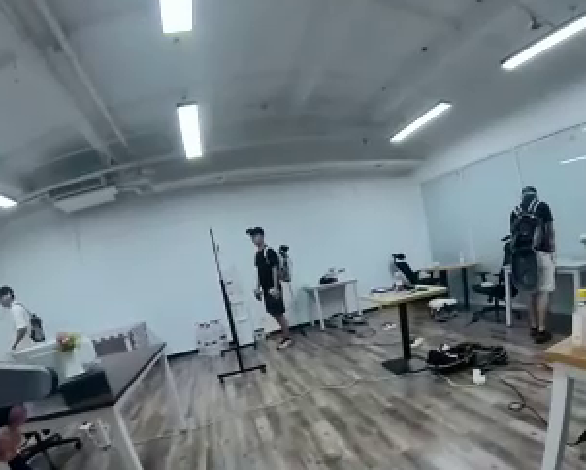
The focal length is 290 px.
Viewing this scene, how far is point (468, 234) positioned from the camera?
4.830 metres

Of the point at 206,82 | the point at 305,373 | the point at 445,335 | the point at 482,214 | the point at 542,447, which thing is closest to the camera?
the point at 542,447

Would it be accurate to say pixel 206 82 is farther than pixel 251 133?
No

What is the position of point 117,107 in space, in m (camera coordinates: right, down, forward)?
(-2.230, -1.791, 3.617)

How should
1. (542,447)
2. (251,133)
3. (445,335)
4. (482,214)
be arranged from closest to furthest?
(542,447), (445,335), (482,214), (251,133)

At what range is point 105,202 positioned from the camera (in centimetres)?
481.2

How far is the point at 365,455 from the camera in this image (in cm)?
131.4

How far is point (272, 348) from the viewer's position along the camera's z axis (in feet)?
13.509

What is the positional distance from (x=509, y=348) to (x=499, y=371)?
2.093 feet

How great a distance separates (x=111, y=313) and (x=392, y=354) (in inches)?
177.76

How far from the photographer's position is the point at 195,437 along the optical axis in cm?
180.7

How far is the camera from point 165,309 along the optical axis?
15.343 ft

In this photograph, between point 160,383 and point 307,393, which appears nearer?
point 307,393

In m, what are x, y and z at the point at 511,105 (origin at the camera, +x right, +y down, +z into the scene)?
(3.051, -2.044, 3.799)

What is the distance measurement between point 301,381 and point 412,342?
4.934ft

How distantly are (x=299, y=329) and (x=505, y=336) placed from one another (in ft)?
11.056

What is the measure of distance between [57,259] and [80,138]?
2.185 m

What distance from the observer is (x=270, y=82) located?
421.0cm

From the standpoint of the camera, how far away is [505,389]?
1689 mm

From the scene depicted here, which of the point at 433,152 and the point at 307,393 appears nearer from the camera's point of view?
the point at 307,393

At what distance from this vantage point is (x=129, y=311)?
4520 millimetres

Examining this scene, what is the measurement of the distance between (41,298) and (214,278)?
125.24 inches

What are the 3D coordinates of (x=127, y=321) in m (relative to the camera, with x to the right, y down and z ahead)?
(-2.868, 1.337, 4.477)
